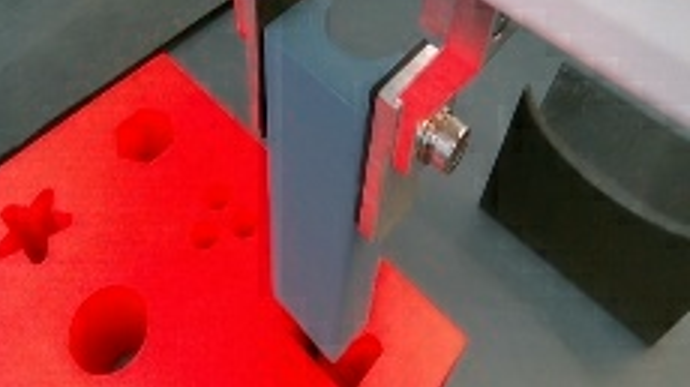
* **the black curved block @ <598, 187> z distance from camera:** 25.3 cm
